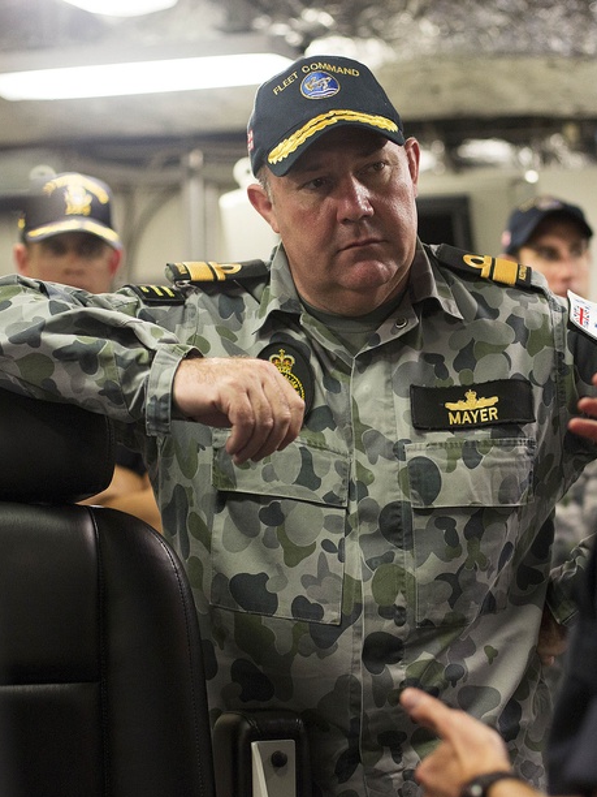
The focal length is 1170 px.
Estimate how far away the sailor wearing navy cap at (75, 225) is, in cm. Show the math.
Edges: (67, 172), (67, 285)
Actual span ≈ 25.1 cm
Span in pixels = 285 − 172 = 113 px
Distance = focal length × actual span ÷ span in pixels = 1170 × 25.1 ÷ 113 = 259.9 cm
